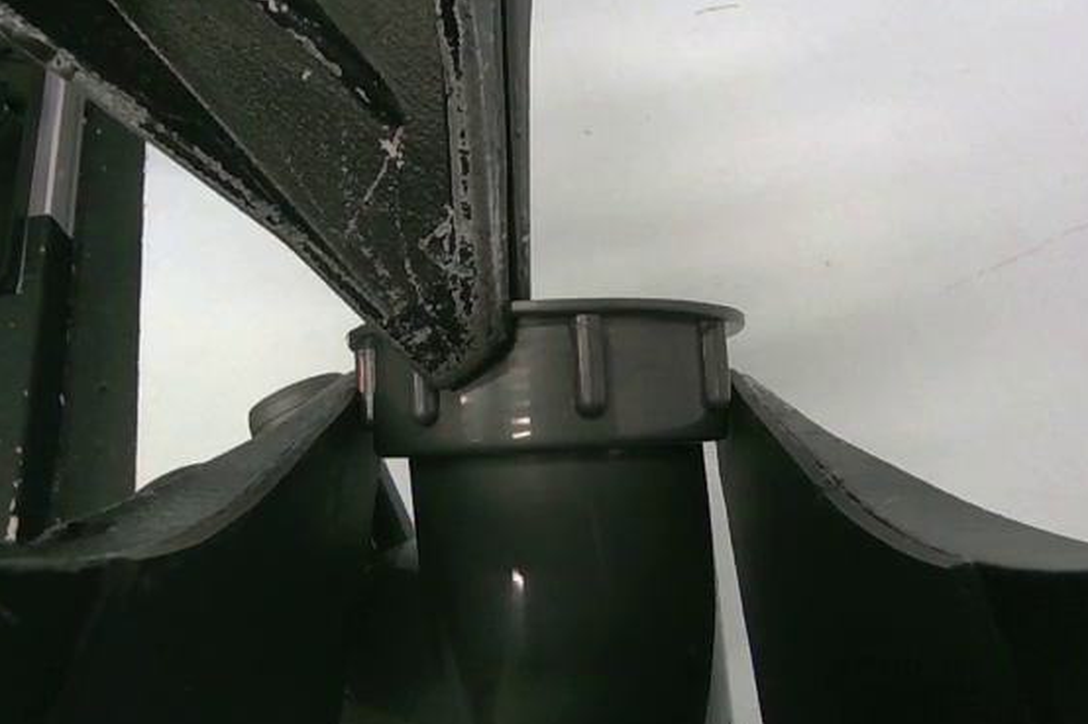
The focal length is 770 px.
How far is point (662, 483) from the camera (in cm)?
11.7
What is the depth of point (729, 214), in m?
0.362
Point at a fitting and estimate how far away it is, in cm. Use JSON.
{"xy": [564, 573], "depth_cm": 11.1}
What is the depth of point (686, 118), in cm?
39.6
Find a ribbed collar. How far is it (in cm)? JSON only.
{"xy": [588, 367], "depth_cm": 11.0}
